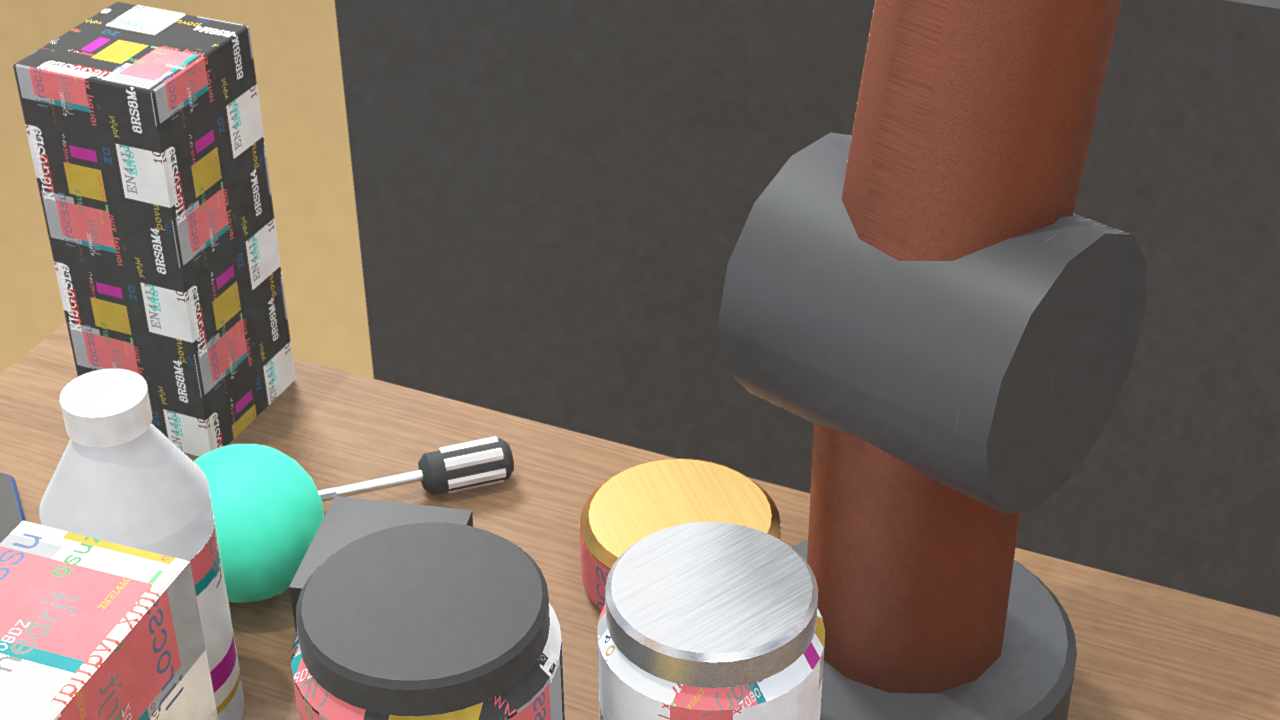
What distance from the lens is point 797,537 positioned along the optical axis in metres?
0.849

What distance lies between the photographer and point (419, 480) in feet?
2.853

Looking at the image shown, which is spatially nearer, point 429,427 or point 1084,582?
point 1084,582

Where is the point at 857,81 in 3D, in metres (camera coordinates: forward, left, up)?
(1.068, -0.121, 0.155)

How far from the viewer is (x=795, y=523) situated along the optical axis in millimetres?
857

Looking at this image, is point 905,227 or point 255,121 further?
point 255,121

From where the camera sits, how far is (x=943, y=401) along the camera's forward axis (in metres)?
0.614

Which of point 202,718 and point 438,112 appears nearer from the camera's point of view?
point 202,718

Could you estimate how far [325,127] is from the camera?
3.179m

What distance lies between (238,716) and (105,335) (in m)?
0.218

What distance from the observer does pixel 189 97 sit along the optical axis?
2.685ft

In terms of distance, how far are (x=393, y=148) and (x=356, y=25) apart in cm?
8.4

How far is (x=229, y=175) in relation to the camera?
86.0cm

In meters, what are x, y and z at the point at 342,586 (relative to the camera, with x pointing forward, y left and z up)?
(0.621, 0.097, -0.073)

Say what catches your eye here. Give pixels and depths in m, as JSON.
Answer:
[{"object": "jar", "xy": [710, 629], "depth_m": 0.617}, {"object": "ball", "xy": [260, 517], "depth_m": 0.777}]

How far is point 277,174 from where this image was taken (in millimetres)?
3043

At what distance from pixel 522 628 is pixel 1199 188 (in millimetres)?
559

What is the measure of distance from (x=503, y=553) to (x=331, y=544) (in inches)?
5.68
